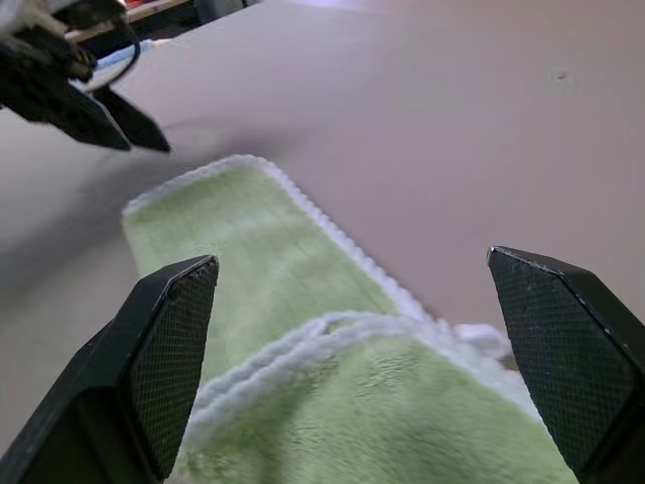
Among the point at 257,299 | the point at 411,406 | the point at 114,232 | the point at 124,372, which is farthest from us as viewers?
the point at 114,232

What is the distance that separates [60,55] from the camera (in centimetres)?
25.8

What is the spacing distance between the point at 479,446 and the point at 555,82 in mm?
299

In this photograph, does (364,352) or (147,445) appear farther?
(364,352)

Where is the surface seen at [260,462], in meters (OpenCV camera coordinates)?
(-0.020, 0.079, 0.140)

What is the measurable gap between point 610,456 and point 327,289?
148 millimetres

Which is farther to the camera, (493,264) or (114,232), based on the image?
(114,232)

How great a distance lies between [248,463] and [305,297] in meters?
0.082

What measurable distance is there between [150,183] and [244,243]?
0.418 ft

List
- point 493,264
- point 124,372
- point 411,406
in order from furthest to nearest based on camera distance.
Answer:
1. point 411,406
2. point 493,264
3. point 124,372

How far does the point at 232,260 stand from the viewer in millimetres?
236

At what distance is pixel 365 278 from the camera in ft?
0.671

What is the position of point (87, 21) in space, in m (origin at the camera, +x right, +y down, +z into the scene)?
(-0.159, -0.151, 0.273)

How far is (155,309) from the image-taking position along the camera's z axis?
2.67 inches

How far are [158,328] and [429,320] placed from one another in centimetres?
13.4

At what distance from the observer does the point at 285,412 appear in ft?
0.489

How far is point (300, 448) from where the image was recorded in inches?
5.60

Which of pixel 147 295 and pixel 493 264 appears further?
pixel 493 264

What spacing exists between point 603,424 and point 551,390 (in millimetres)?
14

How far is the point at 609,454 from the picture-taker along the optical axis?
62 mm

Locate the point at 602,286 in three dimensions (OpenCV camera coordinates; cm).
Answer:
(5.2, 0.8, 7.1)

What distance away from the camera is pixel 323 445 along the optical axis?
14.2cm

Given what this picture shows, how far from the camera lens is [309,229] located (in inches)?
9.52
